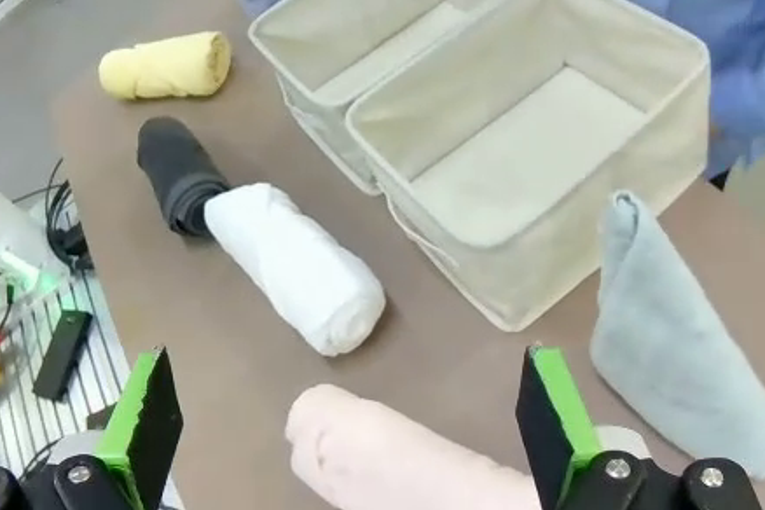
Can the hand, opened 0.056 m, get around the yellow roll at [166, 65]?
no
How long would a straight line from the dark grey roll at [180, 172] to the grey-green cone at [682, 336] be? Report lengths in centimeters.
54.9
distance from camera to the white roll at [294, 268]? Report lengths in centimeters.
57.8
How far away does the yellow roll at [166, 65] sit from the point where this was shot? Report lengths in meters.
0.899
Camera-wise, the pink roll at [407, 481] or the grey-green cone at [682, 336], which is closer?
grey-green cone
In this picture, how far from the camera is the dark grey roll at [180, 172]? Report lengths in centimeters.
71.8
